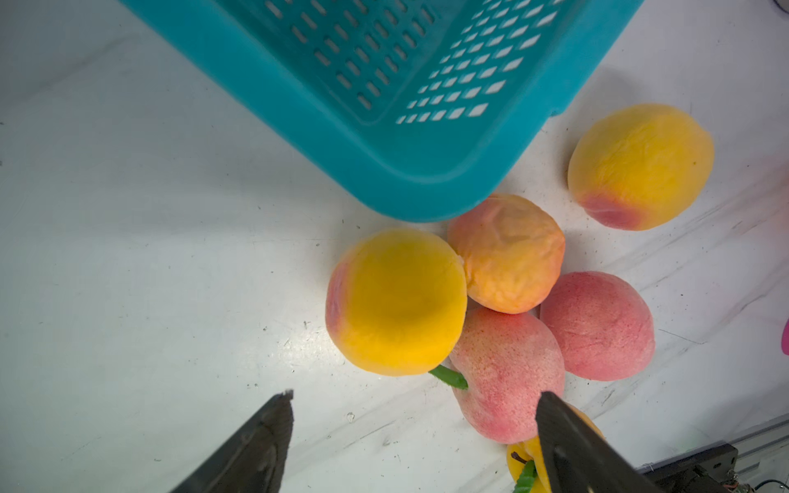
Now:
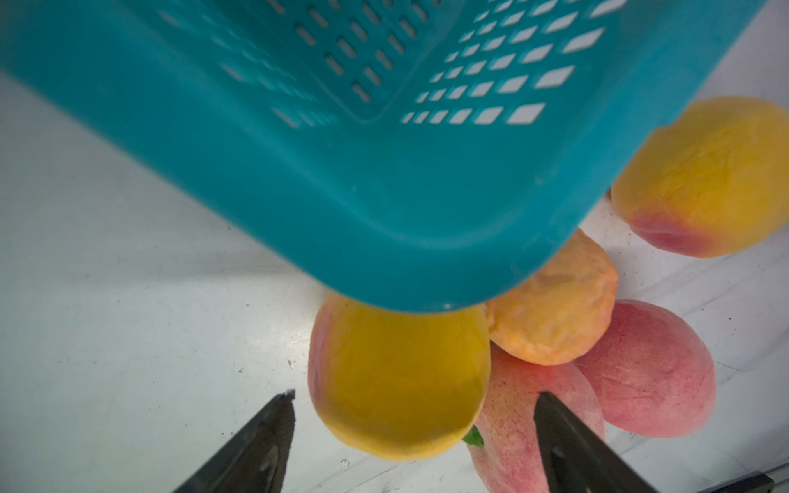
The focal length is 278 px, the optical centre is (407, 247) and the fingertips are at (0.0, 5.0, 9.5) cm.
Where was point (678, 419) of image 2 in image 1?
[624, 360]
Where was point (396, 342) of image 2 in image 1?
[396, 275]
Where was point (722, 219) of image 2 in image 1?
[644, 196]
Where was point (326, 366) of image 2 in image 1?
[344, 298]
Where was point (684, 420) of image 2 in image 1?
[628, 361]
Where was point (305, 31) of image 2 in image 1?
[322, 55]
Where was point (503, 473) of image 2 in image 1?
[482, 401]
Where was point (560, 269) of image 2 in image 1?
[518, 231]
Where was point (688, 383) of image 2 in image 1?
[629, 330]
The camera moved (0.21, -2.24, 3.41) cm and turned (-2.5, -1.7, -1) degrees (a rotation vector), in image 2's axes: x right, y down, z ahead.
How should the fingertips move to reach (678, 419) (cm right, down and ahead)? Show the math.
Same point in image 1: (624, 360)
Lens distortion: small
Without the rotation = (624, 360) rotated by (2.5, 1.7, 1) degrees = (632, 352)
Disparity in y = 352 - 419 = -67 px
Pixels from centre = 352 - 247 = 105 px
Depth = (focal length * move down - pixels from centre * move ahead) / disparity = (278 * (-2.24) - 105 * 3.41) / (-67) = (-622.72 - 358.05) / (-67) = -980.77 / (-67) = 14.6 cm
Right of the camera: about 14.3 cm
Down from the camera: about 8.5 cm
From the fingertips = (right, down, depth) - fingertips = (14.3, 8.5, 14.6) - (0.0, 5.0, 9.5) = (14.3, 3.5, 5.1) cm
Is that point where the fingertips would close? no
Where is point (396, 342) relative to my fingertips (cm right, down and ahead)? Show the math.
Same point in image 1: (396, 275)
Lens distortion: small
Without the rotation = (396, 275) rotated by (2.5, 1.7, 1) degrees = (404, 263)
Disparity in y = 263 - 342 = -79 px
Pixels from centre = 263 - 247 = 16 px
Depth = (focal length * move down - pixels from centre * move ahead) / disparity = (278 * (-2.24) - 16 * 3.41) / (-79) = (-622.72 - 54.56) / (-79) = -677.28 / (-79) = 8.6 cm
Right of the camera: about -0.4 cm
Down from the camera: about 2.7 cm
From the fingertips = (right, down, depth) - fingertips = (-0.4, 2.7, 8.6) - (0.0, 5.0, 9.5) = (-0.4, -2.3, -0.9) cm
Is that point where the fingertips would close? no
